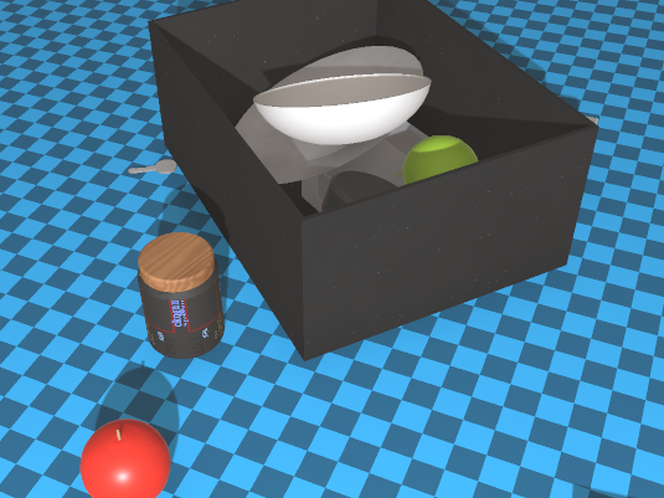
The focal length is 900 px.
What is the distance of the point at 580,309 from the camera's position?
90.3 cm

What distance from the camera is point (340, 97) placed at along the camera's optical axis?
97.7cm

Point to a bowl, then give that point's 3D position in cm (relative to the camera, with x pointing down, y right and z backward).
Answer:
(348, 116), at (-12.1, 1.5, -82.4)

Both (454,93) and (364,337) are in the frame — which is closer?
(364,337)

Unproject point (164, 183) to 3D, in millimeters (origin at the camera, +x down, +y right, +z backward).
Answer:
(-78, -198, -1054)

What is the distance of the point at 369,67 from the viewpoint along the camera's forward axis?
103.9 cm

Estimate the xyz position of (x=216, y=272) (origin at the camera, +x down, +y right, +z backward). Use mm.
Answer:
(21, -105, -814)

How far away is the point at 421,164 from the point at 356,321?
0.546 ft

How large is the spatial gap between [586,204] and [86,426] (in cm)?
59.2

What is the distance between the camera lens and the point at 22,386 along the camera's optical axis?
0.82 metres

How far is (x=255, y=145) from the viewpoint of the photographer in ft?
3.35

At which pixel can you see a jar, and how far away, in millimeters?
[180, 294], 789 millimeters

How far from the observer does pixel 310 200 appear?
3.329 feet

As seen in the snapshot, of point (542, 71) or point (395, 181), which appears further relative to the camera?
point (542, 71)

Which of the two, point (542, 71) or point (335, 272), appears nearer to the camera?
point (335, 272)

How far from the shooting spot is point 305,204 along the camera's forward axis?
40.17 inches

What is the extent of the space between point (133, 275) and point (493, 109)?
1.379 feet

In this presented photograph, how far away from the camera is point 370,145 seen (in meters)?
0.91

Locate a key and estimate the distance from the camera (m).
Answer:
(159,168), 1.070 m

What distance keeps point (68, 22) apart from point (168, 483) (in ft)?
2.85
